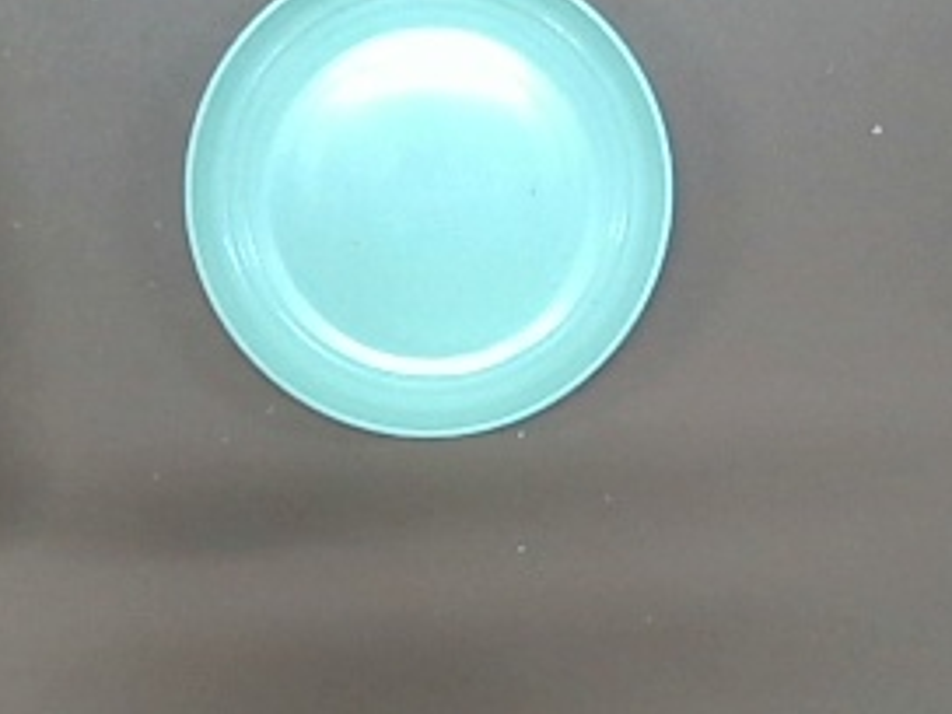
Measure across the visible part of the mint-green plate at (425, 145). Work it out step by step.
Actual size ≈ 19.9 cm
Edge pixels: (187, 192), (670, 192)
Size in the image = 670 − 187 = 483 px
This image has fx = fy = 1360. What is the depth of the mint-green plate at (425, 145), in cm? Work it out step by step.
Depth = focal length × actual size ÷ size in the image = 1360 × 19.9 ÷ 483 = 56.0 cm
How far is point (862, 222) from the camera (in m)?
0.578
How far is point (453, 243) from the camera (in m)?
0.575
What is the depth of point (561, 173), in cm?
56.8
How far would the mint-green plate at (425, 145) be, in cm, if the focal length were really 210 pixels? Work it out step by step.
Depth = focal length × actual size ÷ size in the image = 210 × 19.9 ÷ 483 = 8.7 cm
